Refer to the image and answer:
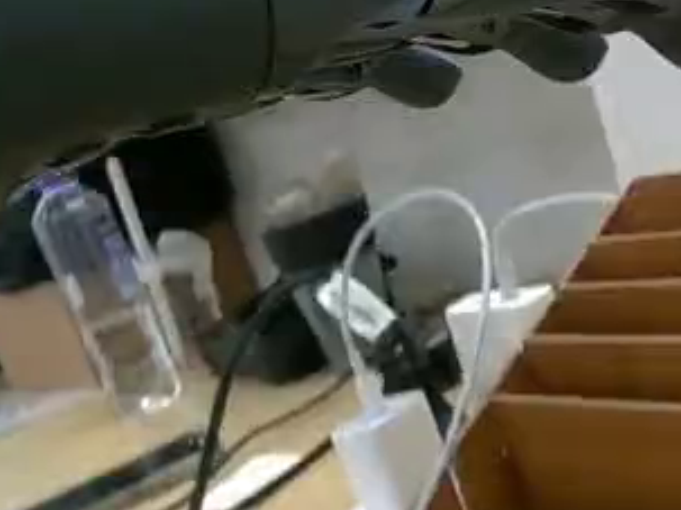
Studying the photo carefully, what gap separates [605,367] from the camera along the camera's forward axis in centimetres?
32.3

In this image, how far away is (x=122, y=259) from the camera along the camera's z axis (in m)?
0.901

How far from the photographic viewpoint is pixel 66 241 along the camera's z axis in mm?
906

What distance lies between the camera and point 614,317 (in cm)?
34.1
